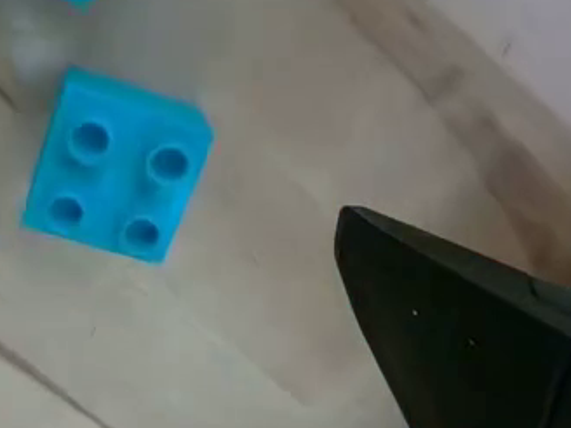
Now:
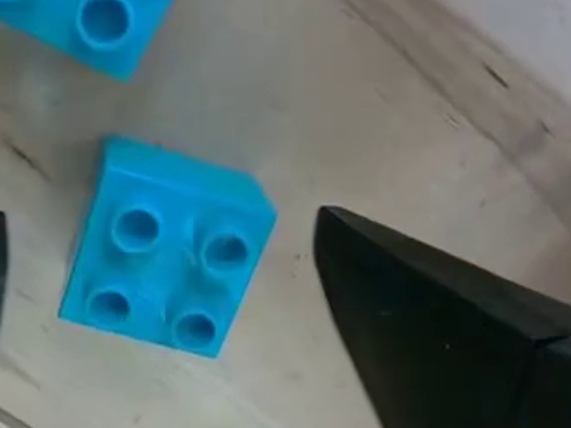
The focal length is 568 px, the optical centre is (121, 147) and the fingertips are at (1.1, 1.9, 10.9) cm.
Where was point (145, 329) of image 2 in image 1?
[96, 235]
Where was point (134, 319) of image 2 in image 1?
[86, 224]
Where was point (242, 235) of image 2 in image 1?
[184, 149]
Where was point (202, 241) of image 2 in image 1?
[148, 152]
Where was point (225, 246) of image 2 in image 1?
[168, 157]
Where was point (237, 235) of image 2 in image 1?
[179, 149]
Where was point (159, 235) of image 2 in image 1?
[109, 147]
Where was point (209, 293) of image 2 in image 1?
[154, 200]
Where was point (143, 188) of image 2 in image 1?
[97, 106]
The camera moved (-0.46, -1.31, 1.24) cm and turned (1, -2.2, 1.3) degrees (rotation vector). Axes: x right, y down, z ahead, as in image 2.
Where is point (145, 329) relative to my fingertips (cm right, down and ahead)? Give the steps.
Same point in image 1: (96, 235)
Lens distortion: small
Corrected for the turn = (96, 235) rotated by (-1, 2.2, -1.3) degrees = (120, 245)
Parallax in y = 245 - 329 = -84 px
Pixels from centre = 245 - 147 = 98 px
Depth = (focal length * move down - pixels from centre * move ahead) / parallax = (568 * (-1.31) - 98 * 1.24) / (-84) = (-744.08 - 121.52) / (-84) = -865.6 / (-84) = 10.3 cm
Right of the camera = (x - centre x) * depth / focal length = (145 - 121) * 10.3 / 568 = 0.4 cm
Down from the camera = (y - centre y) * depth / focal length = (329 - 147) * 10.3 / 568 = 3.3 cm
Offset = (right, down, depth) - fingertips = (0.4, 3.3, 10.3) - (1.1, 1.9, 10.9) = (-0.7, 1.4, -0.6) cm
Between the fingers? maybe
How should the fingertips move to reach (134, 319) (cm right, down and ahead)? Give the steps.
Same point in image 1: (86, 224)
Lens distortion: small
Corrected for the turn = (86, 224) rotated by (-1, 2.2, -1.3) degrees = (110, 235)
Parallax in y = 235 - 319 = -84 px
Pixels from centre = 235 - 147 = 88 px
Depth = (focal length * move down - pixels from centre * move ahead) / parallax = (568 * (-1.31) - 88 * 1.24) / (-84) = (-744.08 - 109.12) / (-84) = -853.2 / (-84) = 10.2 cm
Right of the camera = (x - centre x) * depth / focal length = (134 - 121) * 10.2 / 568 = 0.2 cm
Down from the camera = (y - centre y) * depth / focal length = (319 - 147) * 10.2 / 568 = 3.1 cm
Offset = (right, down, depth) - fingertips = (0.2, 3.1, 10.2) - (1.1, 1.9, 10.9) = (-0.9, 1.2, -0.7) cm
Between the fingers? yes
